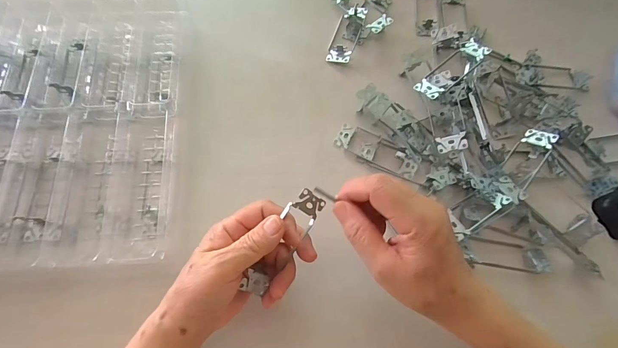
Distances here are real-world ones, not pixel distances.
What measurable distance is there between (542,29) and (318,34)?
0.40 metres

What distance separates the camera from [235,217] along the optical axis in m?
0.30

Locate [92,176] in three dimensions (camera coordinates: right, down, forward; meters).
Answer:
(-0.238, 0.002, 0.352)

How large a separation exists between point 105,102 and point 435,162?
0.40 metres

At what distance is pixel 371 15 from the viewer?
0.47 meters

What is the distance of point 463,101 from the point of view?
432 millimetres

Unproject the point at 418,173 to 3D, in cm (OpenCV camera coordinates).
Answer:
(13.1, -0.1, 40.2)

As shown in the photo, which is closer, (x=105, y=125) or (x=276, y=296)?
(x=276, y=296)

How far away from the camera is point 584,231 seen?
383 mm

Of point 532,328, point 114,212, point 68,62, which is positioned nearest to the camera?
point 532,328

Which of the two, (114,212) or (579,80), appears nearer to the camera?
(114,212)

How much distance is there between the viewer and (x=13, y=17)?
40.1cm

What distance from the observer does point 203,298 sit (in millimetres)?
265

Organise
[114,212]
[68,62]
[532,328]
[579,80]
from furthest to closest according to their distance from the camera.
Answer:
[579,80], [68,62], [114,212], [532,328]

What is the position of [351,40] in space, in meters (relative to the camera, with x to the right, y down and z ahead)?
(0.062, -0.195, 0.478)

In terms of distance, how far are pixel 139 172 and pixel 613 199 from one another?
54.6 centimetres

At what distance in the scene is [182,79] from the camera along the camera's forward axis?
41.4cm

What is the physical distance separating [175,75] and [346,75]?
8.85 inches

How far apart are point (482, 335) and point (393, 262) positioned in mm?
90

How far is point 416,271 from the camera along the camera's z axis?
0.837ft

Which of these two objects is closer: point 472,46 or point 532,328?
point 532,328

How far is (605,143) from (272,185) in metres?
0.48

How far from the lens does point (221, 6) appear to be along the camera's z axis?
1.553 feet
